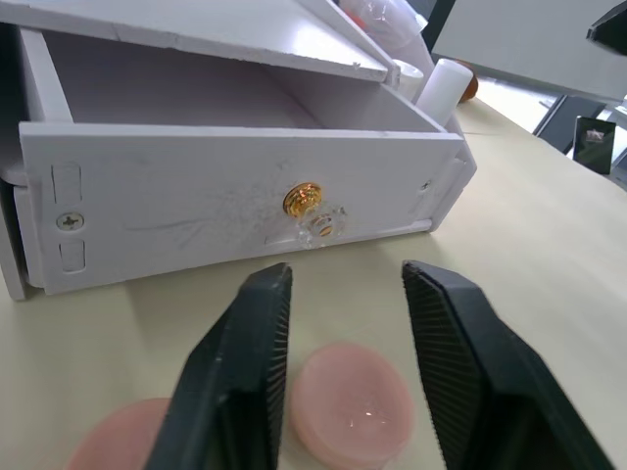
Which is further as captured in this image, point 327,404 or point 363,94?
point 363,94

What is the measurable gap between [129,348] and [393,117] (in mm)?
167

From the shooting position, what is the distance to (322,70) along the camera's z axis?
6.74 inches

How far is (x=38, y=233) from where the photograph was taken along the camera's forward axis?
0.108m

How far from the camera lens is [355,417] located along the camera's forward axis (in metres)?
0.164

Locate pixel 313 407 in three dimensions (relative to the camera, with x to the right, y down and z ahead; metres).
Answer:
(0.000, 0.074, 0.162)

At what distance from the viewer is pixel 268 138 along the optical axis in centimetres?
11.6

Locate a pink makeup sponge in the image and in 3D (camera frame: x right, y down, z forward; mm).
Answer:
[351, 404], at (17, 75, 169)

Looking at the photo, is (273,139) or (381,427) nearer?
(273,139)

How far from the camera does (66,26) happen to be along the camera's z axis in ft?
0.384

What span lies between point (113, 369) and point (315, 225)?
0.342 ft

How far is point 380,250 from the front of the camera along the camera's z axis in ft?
0.895

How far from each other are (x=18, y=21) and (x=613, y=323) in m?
0.390

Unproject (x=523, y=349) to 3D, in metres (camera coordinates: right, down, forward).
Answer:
(0.035, 0.019, 0.063)

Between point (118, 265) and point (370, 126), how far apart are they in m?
0.148

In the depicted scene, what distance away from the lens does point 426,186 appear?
209mm

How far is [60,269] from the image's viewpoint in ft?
0.393

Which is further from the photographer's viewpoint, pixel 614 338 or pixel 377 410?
pixel 614 338
